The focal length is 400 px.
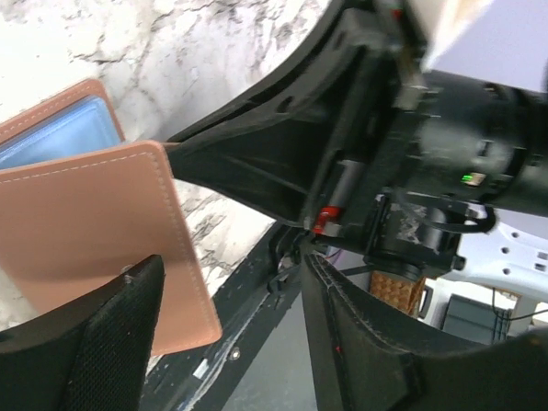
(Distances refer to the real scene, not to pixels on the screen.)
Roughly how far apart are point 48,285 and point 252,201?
0.101m

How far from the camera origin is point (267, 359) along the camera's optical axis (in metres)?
0.435

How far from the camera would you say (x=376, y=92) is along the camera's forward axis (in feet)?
0.484

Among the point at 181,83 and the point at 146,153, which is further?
the point at 181,83

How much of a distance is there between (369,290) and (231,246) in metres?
0.576

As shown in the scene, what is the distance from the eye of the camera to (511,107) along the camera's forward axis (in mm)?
173

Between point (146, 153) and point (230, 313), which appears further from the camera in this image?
point (230, 313)

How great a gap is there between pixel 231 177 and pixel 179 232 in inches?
2.47

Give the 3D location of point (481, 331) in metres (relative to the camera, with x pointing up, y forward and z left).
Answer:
(-0.755, 2.426, -1.236)

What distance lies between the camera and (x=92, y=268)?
0.138 metres

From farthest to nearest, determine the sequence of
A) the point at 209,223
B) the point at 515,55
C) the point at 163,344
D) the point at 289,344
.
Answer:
the point at 515,55, the point at 289,344, the point at 209,223, the point at 163,344

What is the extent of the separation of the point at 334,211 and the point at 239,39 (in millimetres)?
146

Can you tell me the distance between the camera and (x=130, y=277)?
0.112 meters

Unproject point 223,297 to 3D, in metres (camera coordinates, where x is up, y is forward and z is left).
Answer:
(-0.076, 0.325, 0.042)

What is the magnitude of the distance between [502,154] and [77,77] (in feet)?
0.604

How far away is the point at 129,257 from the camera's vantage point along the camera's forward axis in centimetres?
14.1

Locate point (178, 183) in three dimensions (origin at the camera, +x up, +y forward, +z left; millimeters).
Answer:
(14, 244, 59)

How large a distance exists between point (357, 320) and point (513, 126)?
0.131 m

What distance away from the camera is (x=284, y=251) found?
0.394m

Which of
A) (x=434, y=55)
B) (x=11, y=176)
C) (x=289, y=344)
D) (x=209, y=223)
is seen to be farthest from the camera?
(x=289, y=344)

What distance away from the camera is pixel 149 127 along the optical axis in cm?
21.2

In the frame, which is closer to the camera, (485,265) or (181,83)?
(181,83)

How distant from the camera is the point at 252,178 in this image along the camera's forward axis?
0.199m
